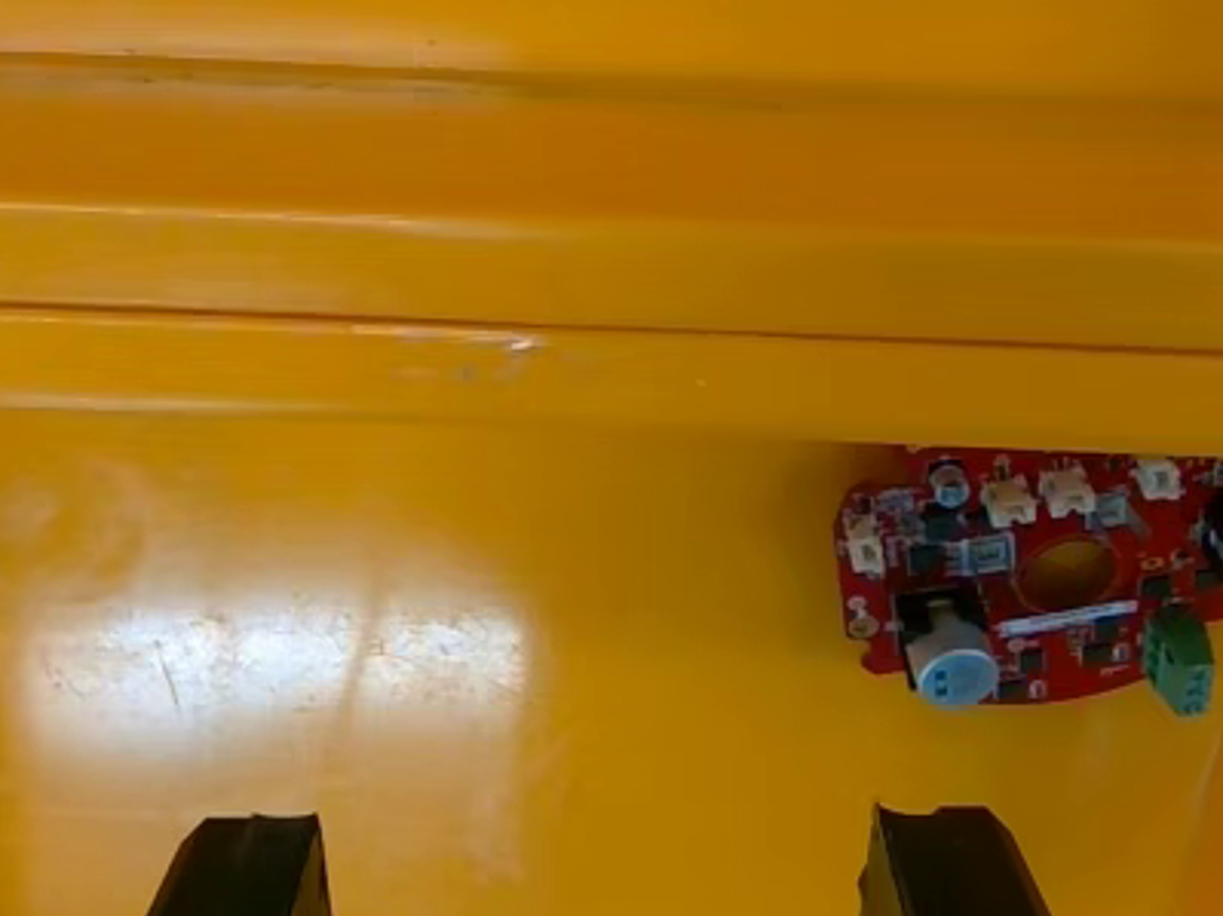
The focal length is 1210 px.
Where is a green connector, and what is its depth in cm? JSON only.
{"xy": [1178, 657], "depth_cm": 23.6}
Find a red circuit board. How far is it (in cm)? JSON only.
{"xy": [1080, 601], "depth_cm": 24.3}
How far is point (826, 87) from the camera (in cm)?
21.2
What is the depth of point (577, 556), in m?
0.246
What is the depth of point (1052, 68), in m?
0.211
